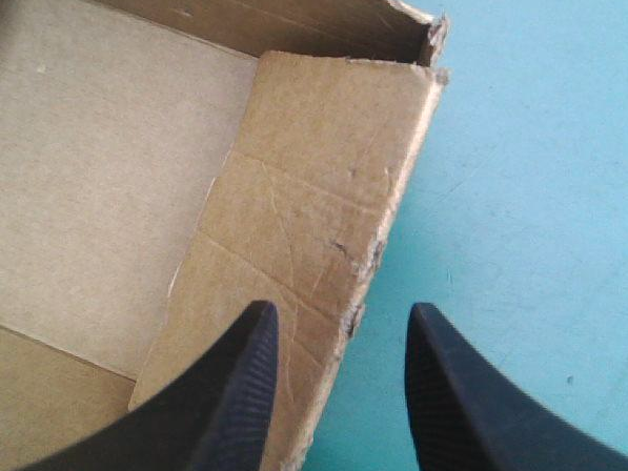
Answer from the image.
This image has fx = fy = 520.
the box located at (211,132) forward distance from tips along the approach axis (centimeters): 15.2
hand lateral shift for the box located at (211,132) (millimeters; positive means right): -64
